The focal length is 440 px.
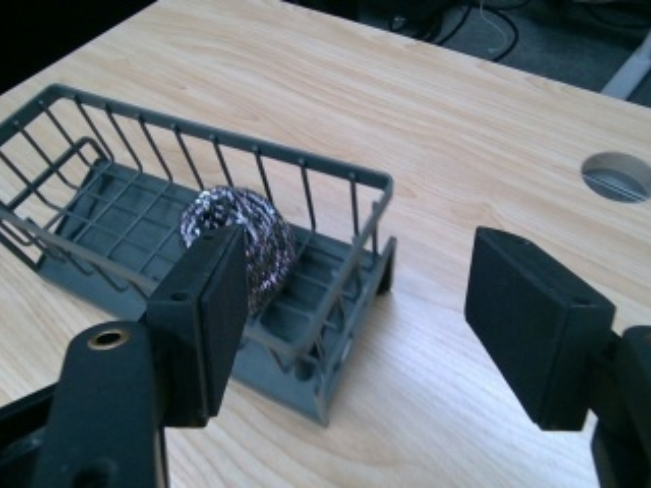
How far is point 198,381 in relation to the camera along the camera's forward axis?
7.1cm

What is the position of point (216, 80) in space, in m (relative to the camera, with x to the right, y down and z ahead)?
(-0.108, -0.162, 0.435)

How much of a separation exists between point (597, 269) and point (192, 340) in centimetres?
27.8

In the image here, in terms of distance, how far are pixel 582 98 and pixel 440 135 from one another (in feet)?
0.41

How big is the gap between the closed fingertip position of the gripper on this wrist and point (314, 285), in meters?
0.14

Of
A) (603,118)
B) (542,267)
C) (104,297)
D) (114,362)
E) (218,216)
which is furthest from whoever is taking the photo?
(603,118)

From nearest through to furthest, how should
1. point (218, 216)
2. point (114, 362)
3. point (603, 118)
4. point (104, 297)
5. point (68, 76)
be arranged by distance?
point (114, 362), point (218, 216), point (104, 297), point (603, 118), point (68, 76)

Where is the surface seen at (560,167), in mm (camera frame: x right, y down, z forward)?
(173, -56, 325)

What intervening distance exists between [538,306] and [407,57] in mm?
398

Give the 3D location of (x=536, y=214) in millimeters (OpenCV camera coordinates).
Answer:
(144, -20, 302)

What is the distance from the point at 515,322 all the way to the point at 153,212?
0.853 ft

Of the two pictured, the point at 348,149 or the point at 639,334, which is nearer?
the point at 639,334

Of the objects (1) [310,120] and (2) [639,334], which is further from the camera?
(1) [310,120]

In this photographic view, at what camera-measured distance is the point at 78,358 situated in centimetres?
6.1

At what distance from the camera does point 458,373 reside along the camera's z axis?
0.25 metres

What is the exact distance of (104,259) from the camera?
0.19 meters

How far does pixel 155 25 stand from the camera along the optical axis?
0.51 metres

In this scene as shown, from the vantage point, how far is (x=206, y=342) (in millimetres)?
72

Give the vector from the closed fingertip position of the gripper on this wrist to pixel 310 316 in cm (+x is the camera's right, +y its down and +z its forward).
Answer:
(-1.6, 3.3, 12.9)

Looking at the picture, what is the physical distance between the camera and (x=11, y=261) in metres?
0.33

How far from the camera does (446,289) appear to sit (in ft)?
0.91

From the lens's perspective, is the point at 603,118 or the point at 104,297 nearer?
the point at 104,297

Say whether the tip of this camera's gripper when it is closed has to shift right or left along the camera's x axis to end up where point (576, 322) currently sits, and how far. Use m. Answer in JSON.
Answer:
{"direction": "right", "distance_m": 0.031}

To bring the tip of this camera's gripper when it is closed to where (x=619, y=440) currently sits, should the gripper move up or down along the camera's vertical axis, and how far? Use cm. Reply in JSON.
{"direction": "down", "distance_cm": 2.3}

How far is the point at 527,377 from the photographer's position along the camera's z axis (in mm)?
79

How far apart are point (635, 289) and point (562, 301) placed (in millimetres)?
243

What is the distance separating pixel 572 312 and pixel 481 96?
1.160 ft
